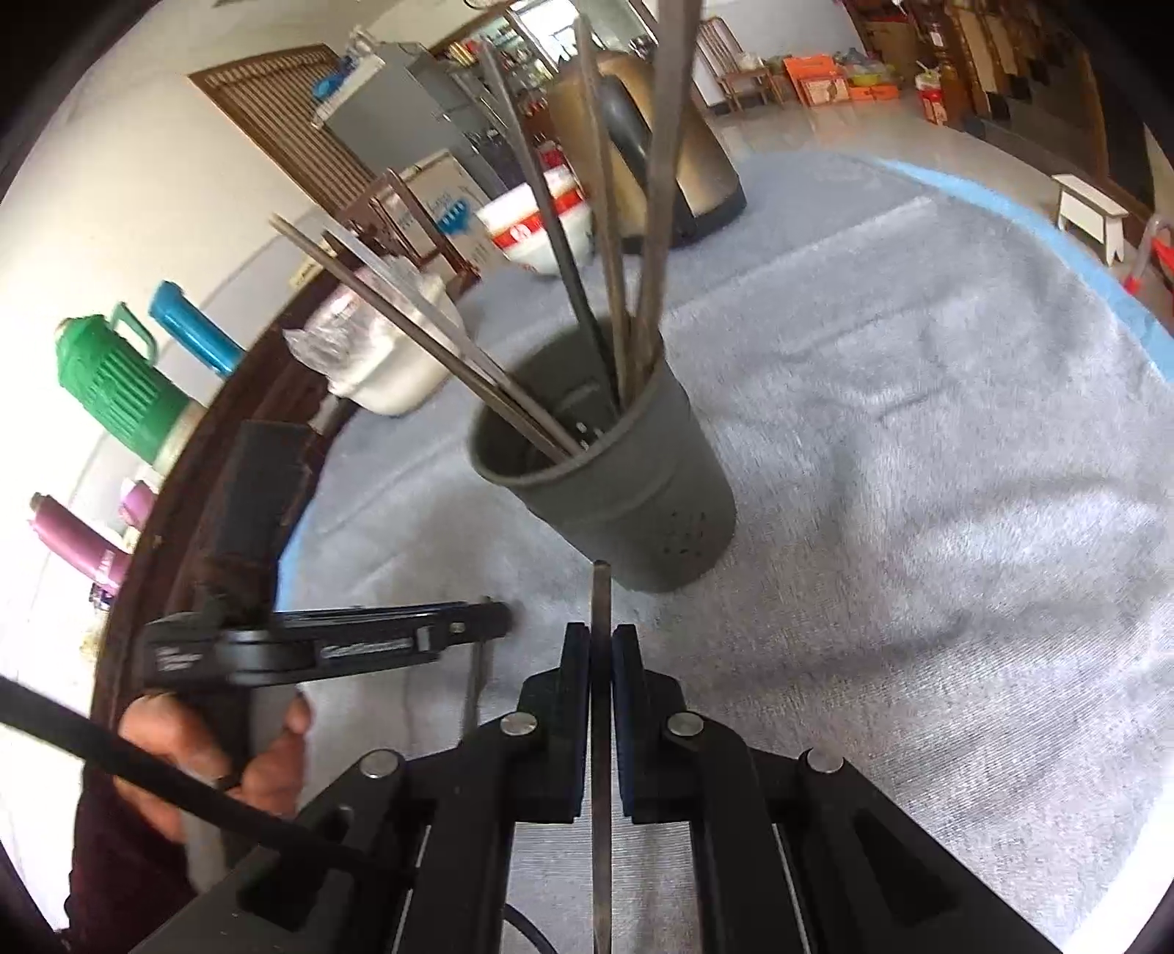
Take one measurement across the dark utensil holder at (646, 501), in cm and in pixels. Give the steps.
True size ≈ 11.7 cm
Edges: (513, 370), (729, 539)
Apparent size = √((729 - 513)² + (539 - 370)²) = 274 px
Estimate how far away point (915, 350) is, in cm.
18.9
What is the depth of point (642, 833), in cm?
15.0
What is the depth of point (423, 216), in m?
1.176
